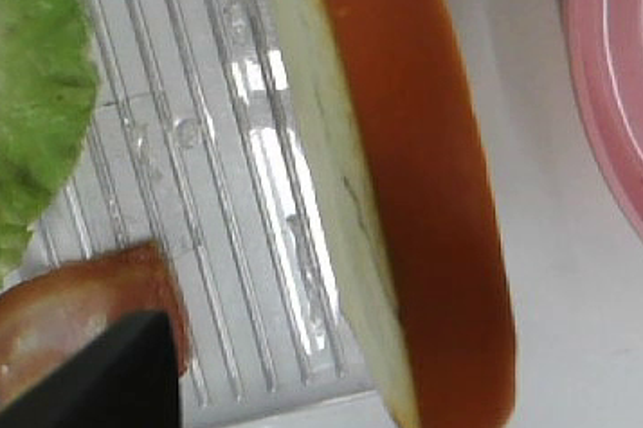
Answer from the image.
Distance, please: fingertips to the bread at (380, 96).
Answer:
39 mm
